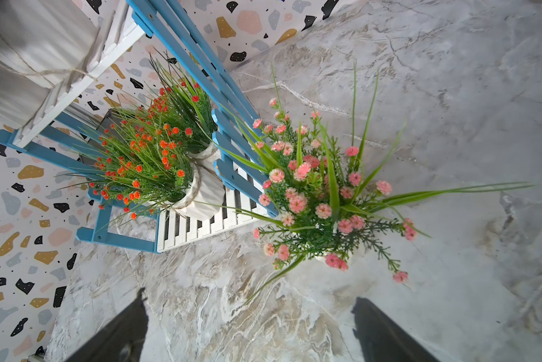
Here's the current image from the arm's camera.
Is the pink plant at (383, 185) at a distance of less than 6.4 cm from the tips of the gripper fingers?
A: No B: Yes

A

